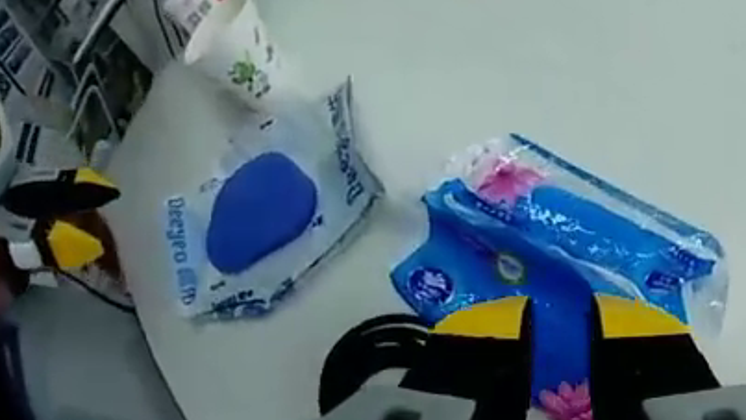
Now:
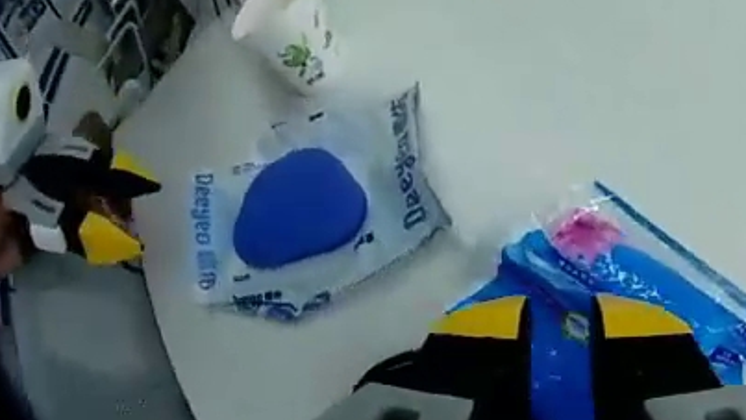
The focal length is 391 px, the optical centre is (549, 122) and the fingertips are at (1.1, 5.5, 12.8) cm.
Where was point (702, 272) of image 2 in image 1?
[625, 202]
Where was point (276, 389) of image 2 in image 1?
[258, 383]
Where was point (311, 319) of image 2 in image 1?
[279, 307]
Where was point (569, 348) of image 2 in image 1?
[503, 290]
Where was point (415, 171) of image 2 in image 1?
[350, 150]
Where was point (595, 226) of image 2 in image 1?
[515, 174]
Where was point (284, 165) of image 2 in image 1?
[242, 174]
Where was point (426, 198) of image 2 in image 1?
[361, 172]
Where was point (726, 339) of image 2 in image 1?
[661, 263]
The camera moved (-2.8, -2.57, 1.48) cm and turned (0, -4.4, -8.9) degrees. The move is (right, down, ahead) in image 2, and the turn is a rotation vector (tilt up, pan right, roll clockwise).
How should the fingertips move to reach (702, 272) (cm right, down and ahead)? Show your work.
Match in image 1: (625, 202)
Lens distortion: too large to triangulate
Depth by eye: about 16.5 cm
Right of the camera: about 7.2 cm
Down from the camera: about 7.1 cm
From the fingertips = (right, down, depth) - fingertips = (7.2, 7.1, 16.5) - (1.1, 5.5, 12.8) = (6.1, 1.6, 3.7) cm
Between the fingers? no
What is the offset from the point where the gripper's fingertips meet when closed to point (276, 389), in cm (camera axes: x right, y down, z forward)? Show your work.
Match in image 1: (258, 383)
Lens distortion: too large to triangulate
Depth by eye: about 14.4 cm
Right of the camera: about -15.9 cm
Down from the camera: about 15.5 cm
From the fingertips = (right, down, depth) - fingertips = (-15.9, 15.5, 14.4) - (1.1, 5.5, 12.8) = (-17.0, 10.0, 1.6) cm
Between the fingers? no
